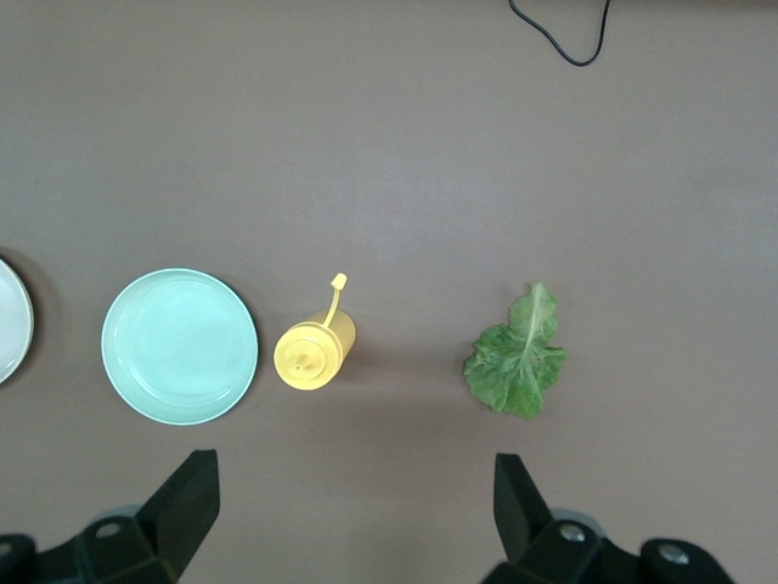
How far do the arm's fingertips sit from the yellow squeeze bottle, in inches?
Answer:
10.9 in
